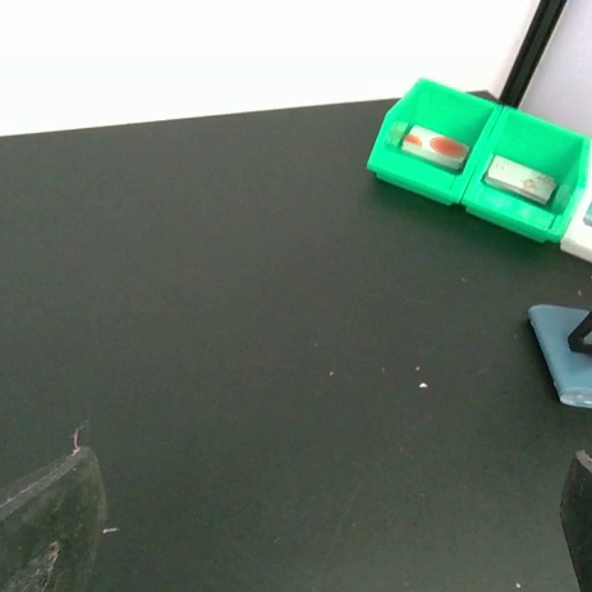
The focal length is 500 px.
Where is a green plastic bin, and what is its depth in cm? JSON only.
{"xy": [464, 118], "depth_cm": 69.8}
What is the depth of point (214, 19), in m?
0.61
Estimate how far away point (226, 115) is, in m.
0.68
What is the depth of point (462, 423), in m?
0.41
